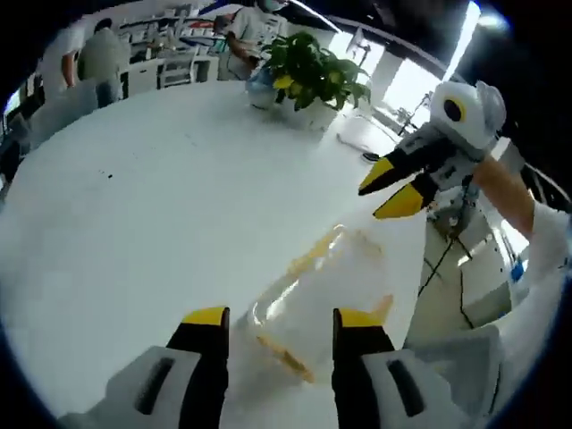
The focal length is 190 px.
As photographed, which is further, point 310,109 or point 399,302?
point 310,109

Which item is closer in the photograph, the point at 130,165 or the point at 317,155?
the point at 130,165

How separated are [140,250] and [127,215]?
0.240ft

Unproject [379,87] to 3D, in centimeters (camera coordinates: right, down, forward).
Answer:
(218.1, -307.8, 310.0)

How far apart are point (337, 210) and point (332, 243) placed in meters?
0.089

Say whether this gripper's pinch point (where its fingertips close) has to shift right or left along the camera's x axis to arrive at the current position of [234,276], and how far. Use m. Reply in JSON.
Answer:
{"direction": "left", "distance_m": 0.060}

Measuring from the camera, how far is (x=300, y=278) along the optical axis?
0.253 meters

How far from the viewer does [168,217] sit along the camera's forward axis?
9.70 inches

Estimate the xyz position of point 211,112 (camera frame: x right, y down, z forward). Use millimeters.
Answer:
(-236, -354, 506)

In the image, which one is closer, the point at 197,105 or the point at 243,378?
the point at 243,378

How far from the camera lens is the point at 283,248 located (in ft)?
0.906

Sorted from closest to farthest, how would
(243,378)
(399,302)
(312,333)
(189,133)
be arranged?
(243,378), (312,333), (399,302), (189,133)

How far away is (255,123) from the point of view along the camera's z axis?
51.9cm

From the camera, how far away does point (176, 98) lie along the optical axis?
53.7 centimetres

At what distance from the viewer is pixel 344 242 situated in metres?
0.319

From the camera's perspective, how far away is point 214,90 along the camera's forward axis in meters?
0.676

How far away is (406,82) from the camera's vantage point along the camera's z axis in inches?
102.69

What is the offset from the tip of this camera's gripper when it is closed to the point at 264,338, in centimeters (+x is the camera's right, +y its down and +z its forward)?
(-2.1, 8.4, 6.3)

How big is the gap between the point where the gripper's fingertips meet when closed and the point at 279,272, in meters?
0.127

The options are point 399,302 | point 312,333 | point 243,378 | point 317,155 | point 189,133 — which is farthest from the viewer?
point 317,155

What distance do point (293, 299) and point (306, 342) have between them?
2.35 inches

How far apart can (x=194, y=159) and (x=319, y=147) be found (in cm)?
36.3

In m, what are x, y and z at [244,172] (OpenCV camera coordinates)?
(-0.078, -0.095, 0.356)

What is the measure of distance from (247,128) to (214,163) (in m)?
0.203

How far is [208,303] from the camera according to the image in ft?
0.642

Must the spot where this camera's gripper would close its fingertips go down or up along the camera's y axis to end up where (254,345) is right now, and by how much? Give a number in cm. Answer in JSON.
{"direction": "down", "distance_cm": 9.0}

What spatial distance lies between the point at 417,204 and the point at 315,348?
0.654ft
